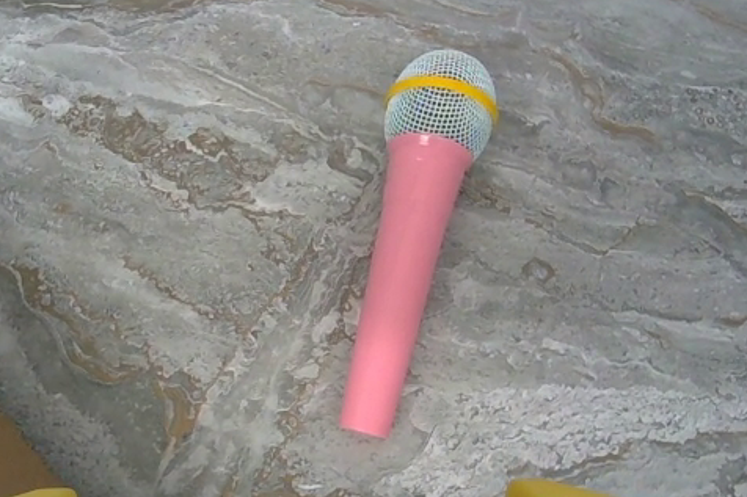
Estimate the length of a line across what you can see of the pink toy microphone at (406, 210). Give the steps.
Actual size ≈ 15.8 cm
Endpoints: (345, 391), (461, 53)
Size in pixels = √((461 − 345)² + (391 − 53)²) = 357 px
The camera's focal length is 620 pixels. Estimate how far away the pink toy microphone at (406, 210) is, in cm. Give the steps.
Distance from the camera = focal length × actual size ÷ size in pixels = 620 × 15.8 ÷ 357 = 27.4 cm
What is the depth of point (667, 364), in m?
0.27
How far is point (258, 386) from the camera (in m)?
0.28
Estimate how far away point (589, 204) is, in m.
0.30
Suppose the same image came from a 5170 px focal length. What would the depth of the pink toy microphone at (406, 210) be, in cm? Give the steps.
Distance from the camera = focal length × actual size ÷ size in pixels = 5170 × 15.8 ÷ 357 = 228.8 cm
